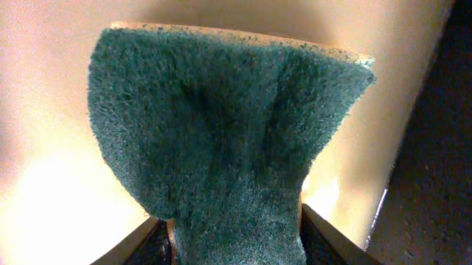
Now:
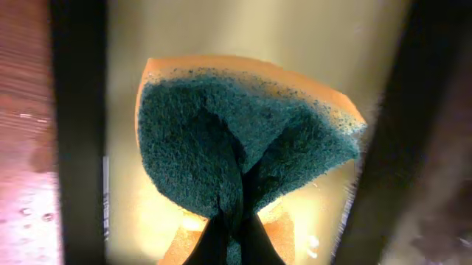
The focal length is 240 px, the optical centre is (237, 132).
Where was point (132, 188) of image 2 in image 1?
[29, 233]
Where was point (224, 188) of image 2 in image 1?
moved
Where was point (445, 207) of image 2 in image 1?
out of view
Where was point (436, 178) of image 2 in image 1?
out of view
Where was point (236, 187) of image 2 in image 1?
moved
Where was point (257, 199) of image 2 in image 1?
moved
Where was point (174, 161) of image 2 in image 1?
moved
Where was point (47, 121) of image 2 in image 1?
out of view
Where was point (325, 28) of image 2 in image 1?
out of view
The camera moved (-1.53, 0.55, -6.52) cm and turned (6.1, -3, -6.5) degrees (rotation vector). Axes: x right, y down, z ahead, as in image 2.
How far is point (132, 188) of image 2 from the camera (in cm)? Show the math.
In image 1: (29, 233)
Lens distortion: small
With the camera's turn undone = (29, 233) rotated by (-6.1, 3, 6.5) degrees = (30, 235)
Shift in x = 30 − 132 = -102 px
Pixels from centre = 30 − 237 = -207 px
Depth = (focal length × move right − pixels from centre × move ahead) / shift = (240 × (-1.53) − (-207) × (-6.52)) / (-102) = (-367.2 − 1349.64) / (-102) = -1716.84 / (-102) = 16.8 cm
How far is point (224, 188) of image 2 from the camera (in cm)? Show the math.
In image 1: it moved, so can't triangulate
Depth by eye ≈ 8.0 cm
